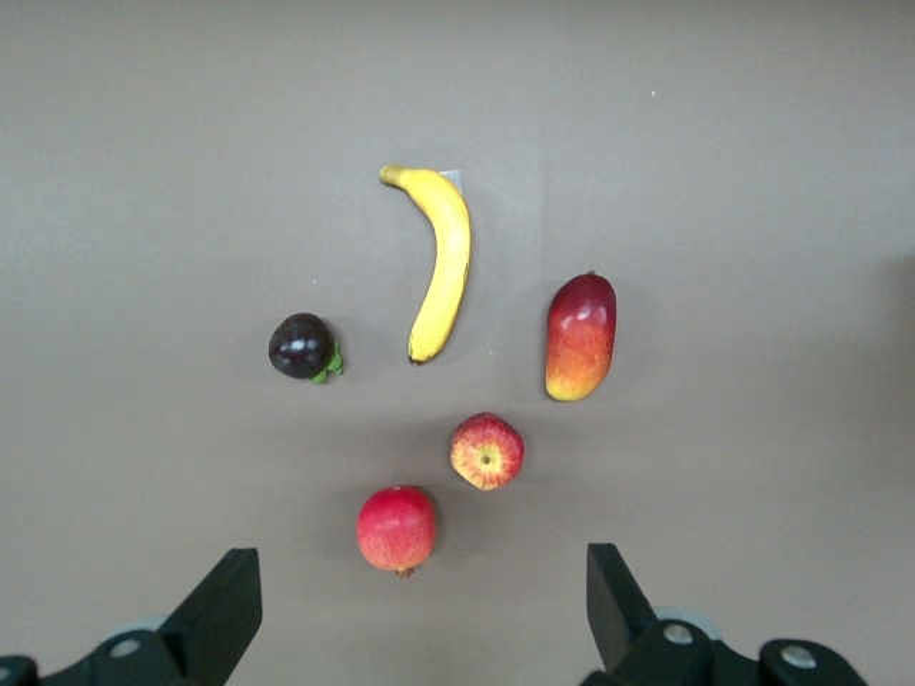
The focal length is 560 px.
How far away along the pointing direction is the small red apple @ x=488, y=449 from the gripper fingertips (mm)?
338

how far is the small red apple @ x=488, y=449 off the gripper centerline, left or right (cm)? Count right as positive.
3.4

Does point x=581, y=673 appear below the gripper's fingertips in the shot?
yes

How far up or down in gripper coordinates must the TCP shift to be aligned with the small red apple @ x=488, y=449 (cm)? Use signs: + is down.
5.9

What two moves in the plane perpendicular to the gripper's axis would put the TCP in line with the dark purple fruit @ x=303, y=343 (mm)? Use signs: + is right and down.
[-135, -37]

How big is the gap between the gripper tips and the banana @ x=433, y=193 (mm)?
402

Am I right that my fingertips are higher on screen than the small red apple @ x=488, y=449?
no

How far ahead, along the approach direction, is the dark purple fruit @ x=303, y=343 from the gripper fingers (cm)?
34.8

